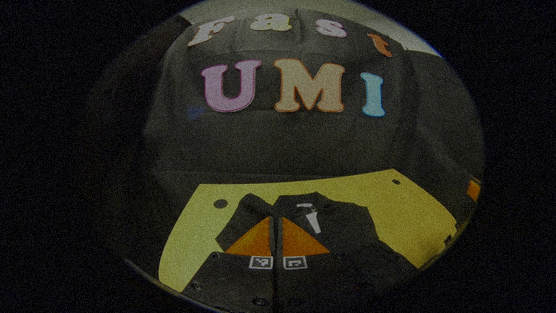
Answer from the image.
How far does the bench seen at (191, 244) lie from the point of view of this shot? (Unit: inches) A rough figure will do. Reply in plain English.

The depth at the bench seen at (191, 244) is 9 inches.

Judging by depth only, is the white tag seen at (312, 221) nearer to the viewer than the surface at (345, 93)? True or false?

True

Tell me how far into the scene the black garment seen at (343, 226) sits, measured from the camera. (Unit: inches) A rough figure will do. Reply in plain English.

In camera coordinates, the black garment seen at (343, 226) has a depth of 12 inches.

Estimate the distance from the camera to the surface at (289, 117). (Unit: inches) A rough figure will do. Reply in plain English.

The surface at (289, 117) is at a depth of 23 inches.

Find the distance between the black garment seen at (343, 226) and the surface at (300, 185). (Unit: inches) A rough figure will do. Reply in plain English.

The direct distance between the black garment seen at (343, 226) and the surface at (300, 185) works out to 11 inches.

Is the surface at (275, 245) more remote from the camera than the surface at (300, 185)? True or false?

False

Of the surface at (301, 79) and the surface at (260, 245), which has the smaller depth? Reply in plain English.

The surface at (301, 79) and the surface at (260, 245) differ in depth, and the closer of them is the surface at (260, 245).

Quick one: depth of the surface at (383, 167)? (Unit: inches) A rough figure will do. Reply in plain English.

The surface at (383, 167) is at a depth of 27 inches.

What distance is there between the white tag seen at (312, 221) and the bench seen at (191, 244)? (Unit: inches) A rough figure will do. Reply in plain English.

The real-world distance between the white tag seen at (312, 221) and the bench seen at (191, 244) is approximately 13 inches.

